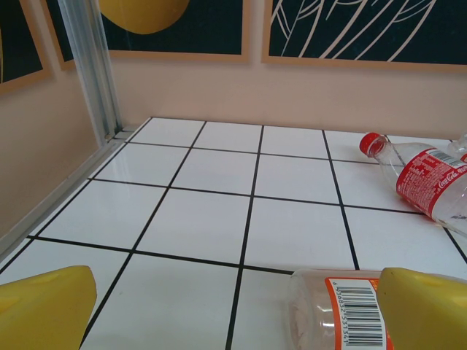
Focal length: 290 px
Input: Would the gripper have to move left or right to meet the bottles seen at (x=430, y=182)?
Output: right
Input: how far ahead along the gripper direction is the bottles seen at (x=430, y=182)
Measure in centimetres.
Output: 17.8
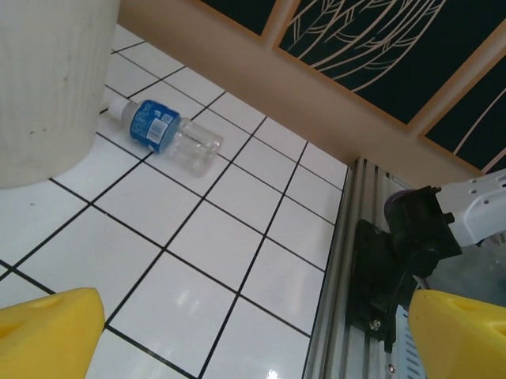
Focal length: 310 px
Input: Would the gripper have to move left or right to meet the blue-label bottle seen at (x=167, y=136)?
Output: left
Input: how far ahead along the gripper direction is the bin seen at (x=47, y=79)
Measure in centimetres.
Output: 20.5
